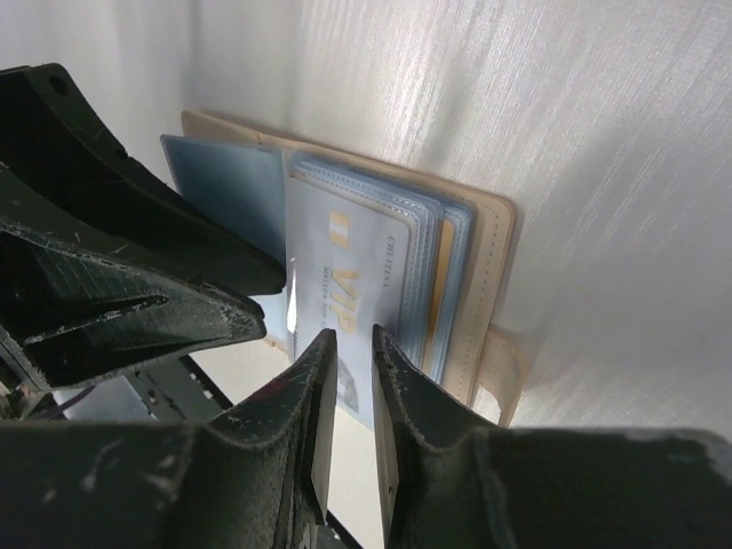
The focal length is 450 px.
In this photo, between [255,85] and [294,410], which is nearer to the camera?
[294,410]

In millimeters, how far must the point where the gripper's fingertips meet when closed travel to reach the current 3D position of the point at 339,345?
23

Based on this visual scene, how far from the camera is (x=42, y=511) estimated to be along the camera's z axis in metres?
0.030

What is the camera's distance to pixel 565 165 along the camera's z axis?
10.6 cm

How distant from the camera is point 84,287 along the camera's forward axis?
6.03 inches

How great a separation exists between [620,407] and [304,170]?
11.8cm

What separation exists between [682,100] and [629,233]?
2.9cm

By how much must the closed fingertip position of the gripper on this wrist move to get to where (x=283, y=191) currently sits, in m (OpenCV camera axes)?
(-0.027, -0.052, 0.018)

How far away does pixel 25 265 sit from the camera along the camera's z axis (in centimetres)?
14.9

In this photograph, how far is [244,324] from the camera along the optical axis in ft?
0.532

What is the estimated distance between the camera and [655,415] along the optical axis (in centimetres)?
11.3

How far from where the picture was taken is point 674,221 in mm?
96

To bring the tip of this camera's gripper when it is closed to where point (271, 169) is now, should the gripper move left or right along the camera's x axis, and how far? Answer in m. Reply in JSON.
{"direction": "left", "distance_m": 0.031}

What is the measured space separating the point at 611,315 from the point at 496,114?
0.058 m

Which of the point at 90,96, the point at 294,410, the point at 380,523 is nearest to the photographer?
the point at 294,410

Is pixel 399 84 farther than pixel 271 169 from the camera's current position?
No

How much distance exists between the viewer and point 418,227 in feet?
0.414

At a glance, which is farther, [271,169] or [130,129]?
[130,129]

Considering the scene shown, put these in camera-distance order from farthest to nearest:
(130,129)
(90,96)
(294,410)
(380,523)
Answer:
1. (90,96)
2. (130,129)
3. (380,523)
4. (294,410)

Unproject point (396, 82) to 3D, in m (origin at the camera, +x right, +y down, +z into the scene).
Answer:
(0.009, -0.056, 0.129)

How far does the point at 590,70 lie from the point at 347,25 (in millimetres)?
73

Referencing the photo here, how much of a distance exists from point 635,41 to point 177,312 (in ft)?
0.499

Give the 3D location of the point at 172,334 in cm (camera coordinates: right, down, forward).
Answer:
(-7.1, 2.1, 16.4)

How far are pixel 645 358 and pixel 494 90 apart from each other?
0.076 m

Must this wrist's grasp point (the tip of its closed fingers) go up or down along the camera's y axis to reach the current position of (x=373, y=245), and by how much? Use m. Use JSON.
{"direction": "up", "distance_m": 0.030}

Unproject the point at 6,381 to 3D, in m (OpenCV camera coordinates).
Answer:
(-0.125, 0.036, 0.154)

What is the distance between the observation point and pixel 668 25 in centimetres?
8.5
